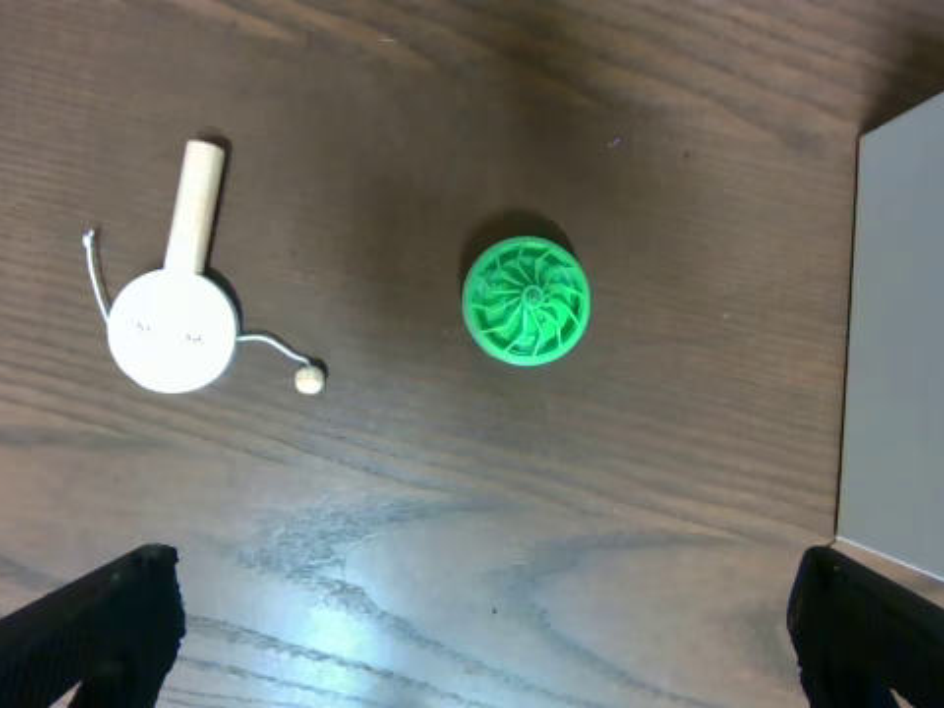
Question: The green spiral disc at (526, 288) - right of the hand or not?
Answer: yes

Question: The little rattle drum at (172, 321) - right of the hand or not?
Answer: no

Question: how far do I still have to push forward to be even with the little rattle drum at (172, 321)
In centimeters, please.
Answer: 16.7 cm

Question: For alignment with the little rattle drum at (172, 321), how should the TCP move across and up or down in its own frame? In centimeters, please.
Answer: 12.3 cm to the left and 2.9 cm down

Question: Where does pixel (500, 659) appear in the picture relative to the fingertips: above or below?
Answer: below

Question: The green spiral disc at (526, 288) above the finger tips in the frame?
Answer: yes

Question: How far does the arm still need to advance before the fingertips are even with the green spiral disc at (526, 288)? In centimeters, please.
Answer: 16.8 cm

